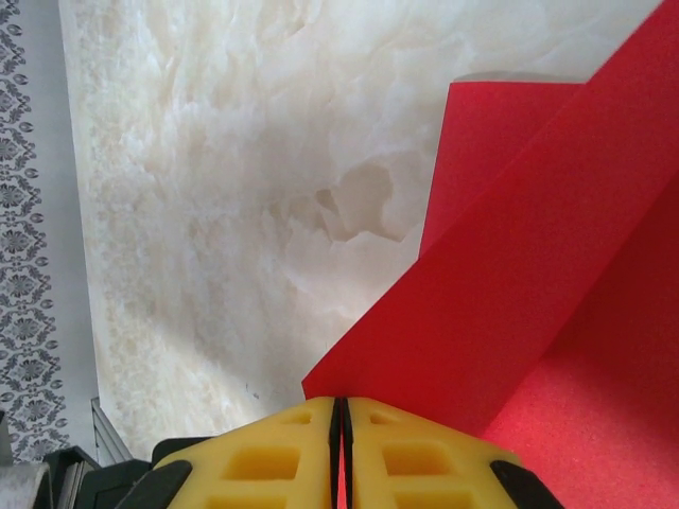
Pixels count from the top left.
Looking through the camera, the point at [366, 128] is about 14 centimetres away.
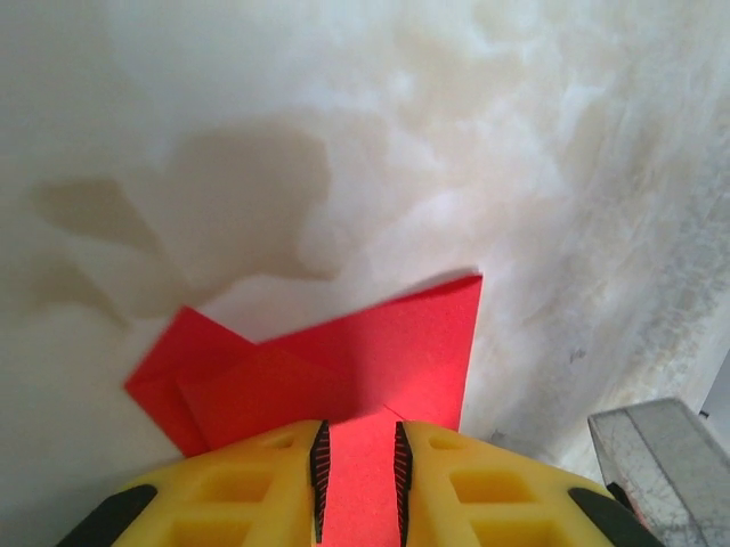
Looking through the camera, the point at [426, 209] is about 9 centimetres away.
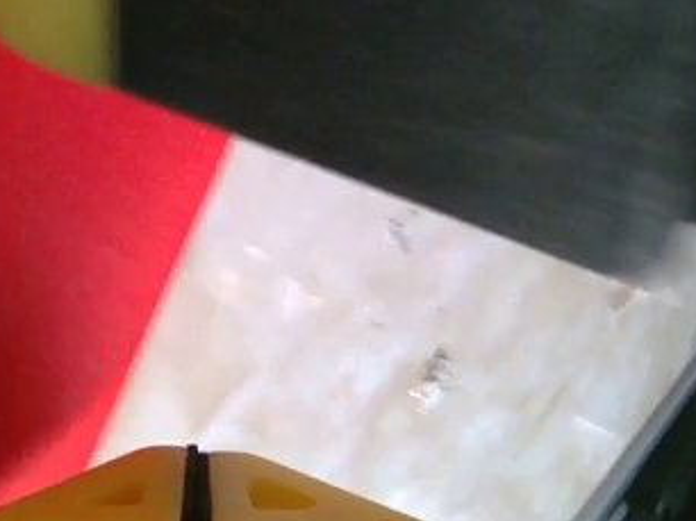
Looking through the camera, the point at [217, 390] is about 13 centimetres away.
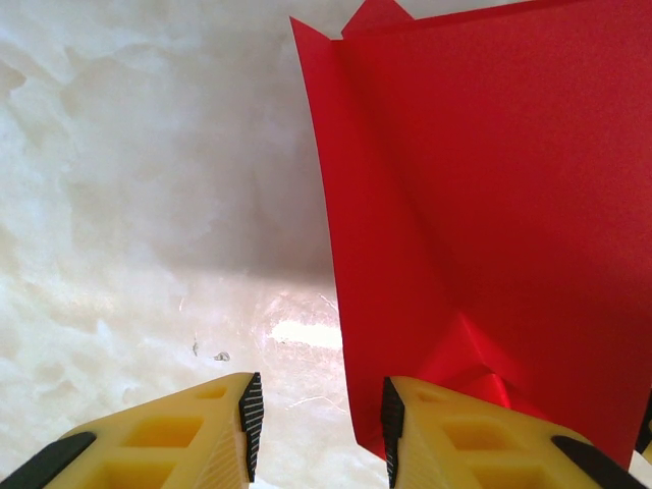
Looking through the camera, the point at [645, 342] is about 10 centimetres away.
